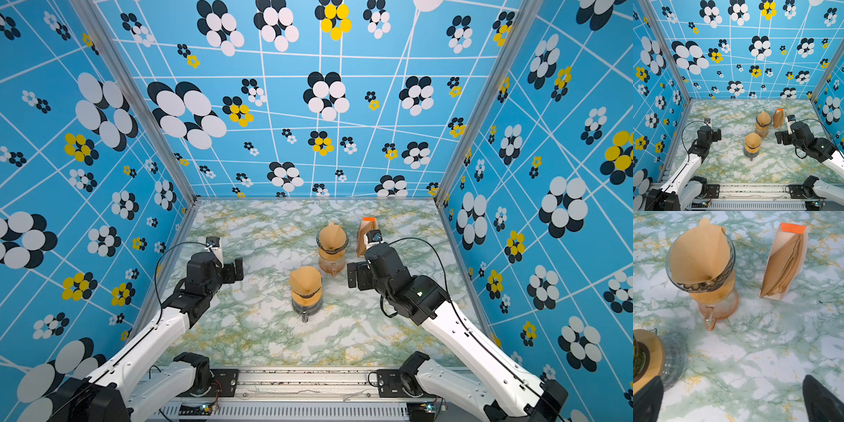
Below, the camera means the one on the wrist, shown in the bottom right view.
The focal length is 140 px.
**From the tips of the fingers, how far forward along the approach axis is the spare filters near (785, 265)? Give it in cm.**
23.3

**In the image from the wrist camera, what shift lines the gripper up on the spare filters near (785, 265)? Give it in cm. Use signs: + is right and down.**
[11.2, -1.6]

